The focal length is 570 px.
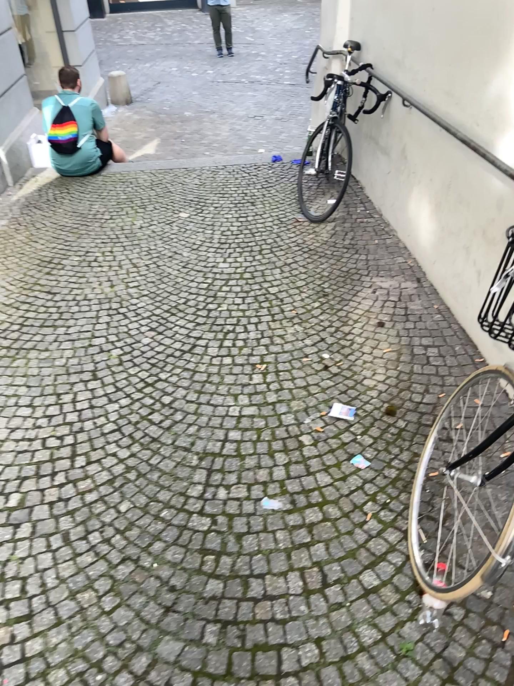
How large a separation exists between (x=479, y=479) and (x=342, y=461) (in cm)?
48

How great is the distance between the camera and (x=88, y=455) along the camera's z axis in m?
2.21

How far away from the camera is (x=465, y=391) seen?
7.58ft

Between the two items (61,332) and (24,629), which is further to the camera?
(61,332)

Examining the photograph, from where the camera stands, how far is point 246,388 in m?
2.53

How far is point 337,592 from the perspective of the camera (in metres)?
1.69

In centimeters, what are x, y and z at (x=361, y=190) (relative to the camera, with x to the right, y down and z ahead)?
(80, -110, 432)

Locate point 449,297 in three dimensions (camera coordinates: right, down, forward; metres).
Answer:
(0.97, -0.19, 2.85)

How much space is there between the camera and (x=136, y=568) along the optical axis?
1.79 metres

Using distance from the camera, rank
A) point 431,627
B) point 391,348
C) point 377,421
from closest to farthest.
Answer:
point 431,627, point 377,421, point 391,348

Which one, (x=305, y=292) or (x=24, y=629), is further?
(x=305, y=292)

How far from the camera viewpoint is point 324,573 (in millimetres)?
1750

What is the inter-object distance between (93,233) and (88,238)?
0.31 ft

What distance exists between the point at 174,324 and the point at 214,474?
1.08 meters

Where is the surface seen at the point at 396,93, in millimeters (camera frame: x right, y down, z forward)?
(859, -1478, 3486)

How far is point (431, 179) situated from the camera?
119 inches

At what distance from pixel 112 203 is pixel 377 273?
2284 millimetres

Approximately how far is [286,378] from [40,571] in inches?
49.4

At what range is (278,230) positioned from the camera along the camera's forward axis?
394cm

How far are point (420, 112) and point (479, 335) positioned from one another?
4.41 feet

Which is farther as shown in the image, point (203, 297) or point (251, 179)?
point (251, 179)

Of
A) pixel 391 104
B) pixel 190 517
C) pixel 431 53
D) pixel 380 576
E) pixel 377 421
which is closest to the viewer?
pixel 380 576

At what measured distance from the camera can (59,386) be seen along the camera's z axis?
2.57 metres
